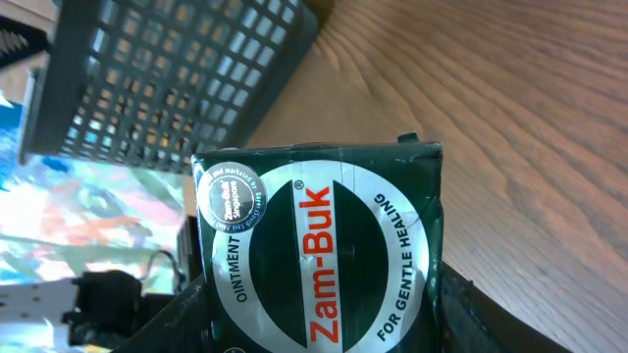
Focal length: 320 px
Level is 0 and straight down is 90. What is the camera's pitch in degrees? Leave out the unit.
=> 35
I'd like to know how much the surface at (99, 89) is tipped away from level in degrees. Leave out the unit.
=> 77
